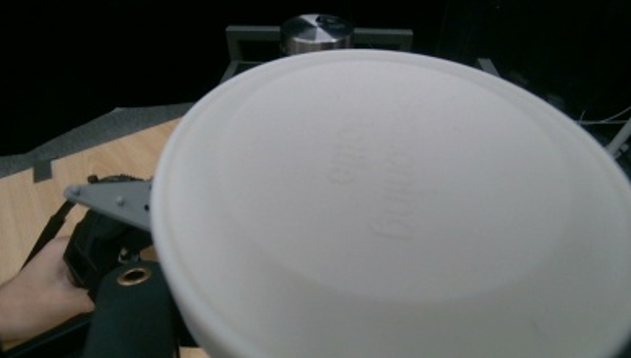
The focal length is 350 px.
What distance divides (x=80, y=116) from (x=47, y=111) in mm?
96

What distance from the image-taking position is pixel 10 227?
408mm

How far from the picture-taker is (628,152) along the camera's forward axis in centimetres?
168.8

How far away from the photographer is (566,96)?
5.572 ft

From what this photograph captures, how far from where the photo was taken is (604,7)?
4.672 feet

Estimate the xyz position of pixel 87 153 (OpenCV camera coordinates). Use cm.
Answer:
(-30.6, -3.4, 47.1)

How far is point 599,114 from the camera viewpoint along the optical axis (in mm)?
1659

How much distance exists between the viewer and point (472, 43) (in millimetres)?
1782

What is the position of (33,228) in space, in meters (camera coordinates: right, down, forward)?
(-0.329, 0.058, 0.408)

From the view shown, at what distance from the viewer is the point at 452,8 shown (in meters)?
1.747

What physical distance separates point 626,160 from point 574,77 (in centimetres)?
46.3

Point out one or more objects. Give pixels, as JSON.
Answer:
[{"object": "white lid", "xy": [402, 213]}]

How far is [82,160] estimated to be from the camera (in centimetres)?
46.1
